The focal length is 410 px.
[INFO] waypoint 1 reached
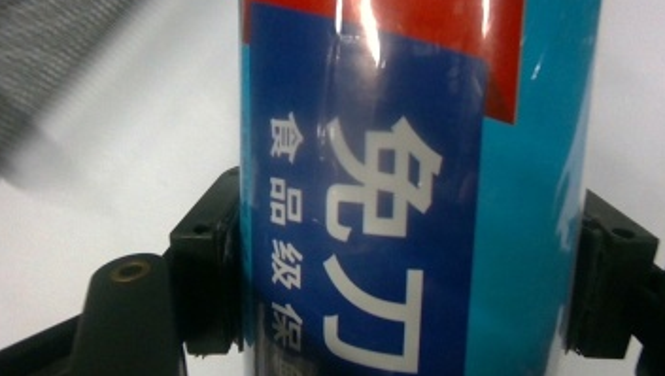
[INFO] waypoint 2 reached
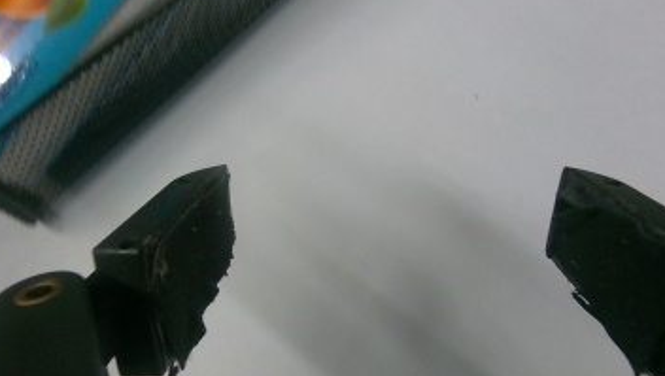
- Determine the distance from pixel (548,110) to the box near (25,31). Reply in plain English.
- The distance separating pixel (548,110) and the box near (25,31) is roughly 257 mm.
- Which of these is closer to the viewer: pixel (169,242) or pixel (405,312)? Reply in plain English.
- The nearer to the camera, of pixel (169,242) and pixel (405,312), is pixel (169,242).
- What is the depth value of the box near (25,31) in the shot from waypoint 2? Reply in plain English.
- The box near (25,31) in the shot from waypoint 2 is at a depth of 174 mm.
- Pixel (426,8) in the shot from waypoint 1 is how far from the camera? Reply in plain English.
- Pixel (426,8) in the shot from waypoint 1 sits 52 mm from the camera.
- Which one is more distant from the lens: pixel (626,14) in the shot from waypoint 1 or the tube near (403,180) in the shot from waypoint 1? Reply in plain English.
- Between pixel (626,14) in the shot from waypoint 1 and the tube near (403,180) in the shot from waypoint 1, the object deeper in the scene is pixel (626,14) in the shot from waypoint 1.
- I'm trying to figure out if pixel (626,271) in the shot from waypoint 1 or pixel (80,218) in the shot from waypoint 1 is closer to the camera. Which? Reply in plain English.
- Comparing pixel (626,271) in the shot from waypoint 1 with pixel (80,218) in the shot from waypoint 1, the nearer to the camera is pixel (626,271) in the shot from waypoint 1.
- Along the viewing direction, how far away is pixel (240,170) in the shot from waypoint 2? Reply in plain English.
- Relative to the camera, pixel (240,170) in the shot from waypoint 2 sits at a depth of 223 mm.
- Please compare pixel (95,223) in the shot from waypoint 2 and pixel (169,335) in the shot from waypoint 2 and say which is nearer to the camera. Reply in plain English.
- Looking at pixel (95,223) in the shot from waypoint 2 and pixel (169,335) in the shot from waypoint 2, what sits nearer the lens is pixel (169,335) in the shot from waypoint 2.
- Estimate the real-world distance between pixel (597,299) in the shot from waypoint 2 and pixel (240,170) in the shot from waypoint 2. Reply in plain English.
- A straight line from pixel (597,299) in the shot from waypoint 2 to pixel (240,170) in the shot from waypoint 2 would be 179 mm long.
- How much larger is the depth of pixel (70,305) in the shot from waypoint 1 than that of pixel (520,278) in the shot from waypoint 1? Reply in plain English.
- Depth-wise, pixel (70,305) in the shot from waypoint 1 exceeds pixel (520,278) in the shot from waypoint 1 by 133 mm.
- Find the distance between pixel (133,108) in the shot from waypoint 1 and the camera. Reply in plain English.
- Along the camera's viewing axis, pixel (133,108) in the shot from waypoint 1 is 199 mm out.
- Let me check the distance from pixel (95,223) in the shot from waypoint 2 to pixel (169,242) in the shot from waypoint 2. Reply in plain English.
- The distance from pixel (95,223) in the shot from waypoint 2 to pixel (169,242) in the shot from waypoint 2 is 173 mm.
